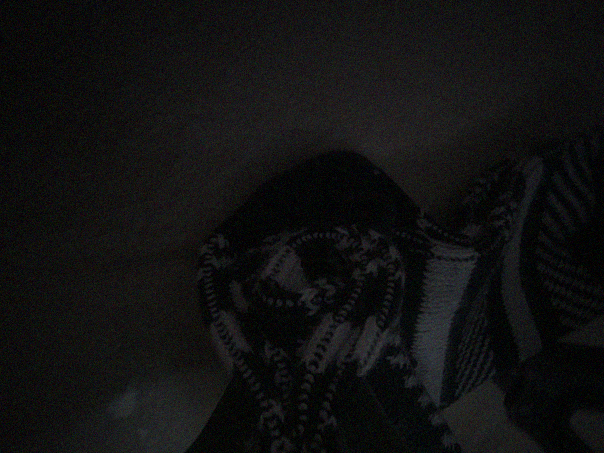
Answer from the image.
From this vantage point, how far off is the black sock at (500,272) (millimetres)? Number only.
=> 131
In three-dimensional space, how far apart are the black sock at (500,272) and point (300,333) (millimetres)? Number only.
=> 79
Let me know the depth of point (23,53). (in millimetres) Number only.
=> 66
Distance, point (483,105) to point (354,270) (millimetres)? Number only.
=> 78
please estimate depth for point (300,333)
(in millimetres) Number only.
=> 77
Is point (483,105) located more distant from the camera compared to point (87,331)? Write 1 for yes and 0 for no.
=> 1
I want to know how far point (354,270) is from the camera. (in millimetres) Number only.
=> 83
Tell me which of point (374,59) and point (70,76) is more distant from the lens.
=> point (374,59)
